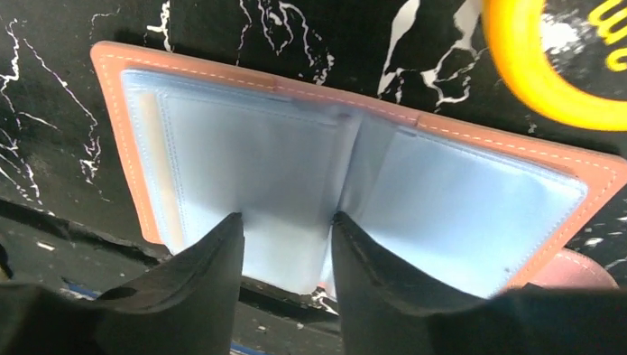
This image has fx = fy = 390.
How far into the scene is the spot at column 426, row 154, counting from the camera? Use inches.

~4.6 inches

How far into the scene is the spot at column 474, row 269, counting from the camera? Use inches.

~5.6 inches

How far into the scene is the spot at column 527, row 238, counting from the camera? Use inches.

~5.0 inches

